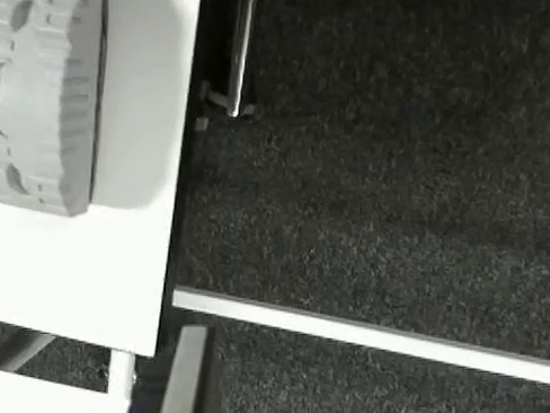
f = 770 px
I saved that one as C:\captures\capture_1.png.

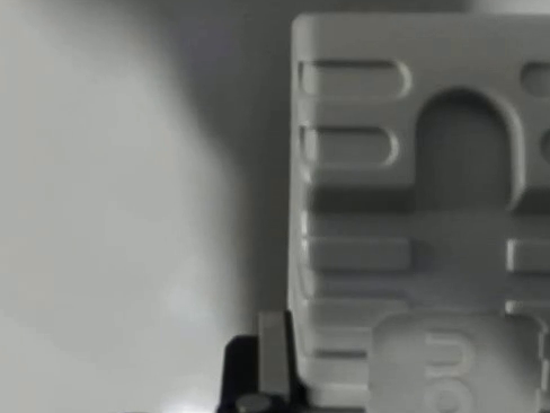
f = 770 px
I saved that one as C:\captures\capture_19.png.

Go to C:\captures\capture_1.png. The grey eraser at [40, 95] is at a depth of 437 millimetres.
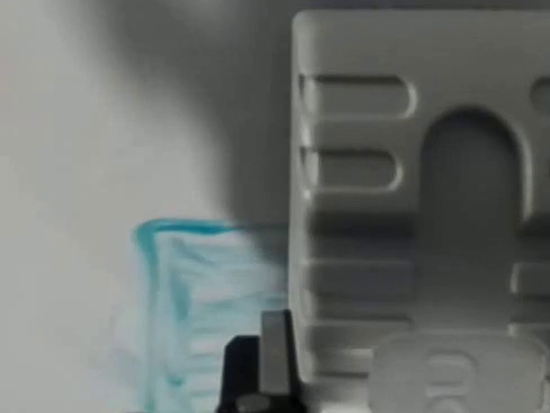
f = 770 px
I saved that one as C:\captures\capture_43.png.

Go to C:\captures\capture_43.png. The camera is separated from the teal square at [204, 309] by 198 millimetres.
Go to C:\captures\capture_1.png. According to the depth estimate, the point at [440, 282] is 1236 millimetres from the camera.
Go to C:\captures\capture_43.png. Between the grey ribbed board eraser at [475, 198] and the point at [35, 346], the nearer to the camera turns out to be the grey ribbed board eraser at [475, 198].
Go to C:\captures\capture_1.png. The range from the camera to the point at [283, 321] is 1071 millimetres.
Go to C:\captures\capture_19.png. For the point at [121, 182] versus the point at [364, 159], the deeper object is the point at [121, 182].
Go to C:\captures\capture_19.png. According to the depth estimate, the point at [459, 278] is 134 millimetres from the camera.
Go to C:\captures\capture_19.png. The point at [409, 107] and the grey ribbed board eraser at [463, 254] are 27 millimetres apart.
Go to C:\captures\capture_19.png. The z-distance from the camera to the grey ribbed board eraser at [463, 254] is 134 millimetres.
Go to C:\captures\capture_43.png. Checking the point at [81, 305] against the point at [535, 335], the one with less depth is the point at [535, 335].
